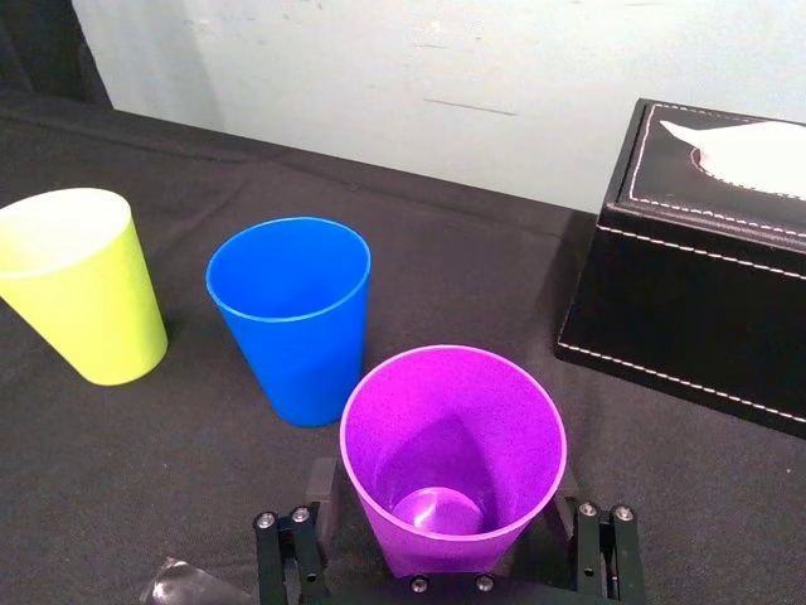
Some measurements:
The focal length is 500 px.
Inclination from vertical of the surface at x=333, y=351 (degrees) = 8°
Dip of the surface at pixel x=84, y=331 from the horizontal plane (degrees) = 82°
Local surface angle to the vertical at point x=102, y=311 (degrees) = 8°
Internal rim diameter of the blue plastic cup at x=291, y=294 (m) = 0.06 meters
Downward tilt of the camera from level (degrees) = 43°
